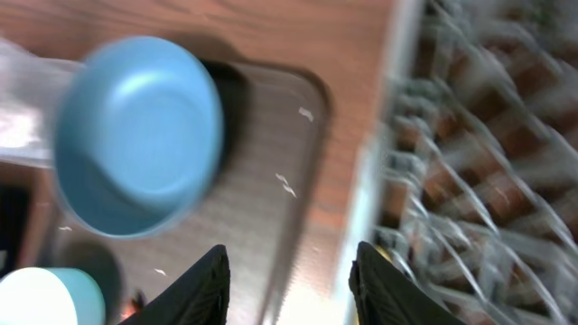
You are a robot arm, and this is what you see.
The light blue cup at 139,134 right of the gripper?
(A) No (B) Yes
Answer: (A) No
With 20 inches more along my pointing direction, would I still be short of the light blue cup at 139,134?
(A) Yes (B) No
Answer: (B) No
